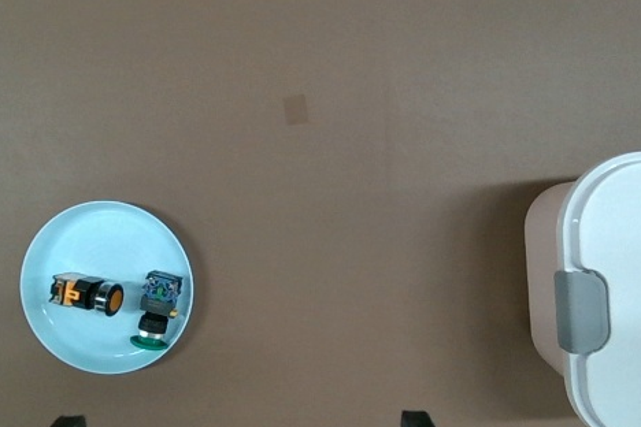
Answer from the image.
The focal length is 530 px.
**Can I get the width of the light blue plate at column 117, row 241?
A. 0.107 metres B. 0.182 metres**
B

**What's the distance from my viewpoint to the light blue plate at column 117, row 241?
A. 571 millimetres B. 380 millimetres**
A

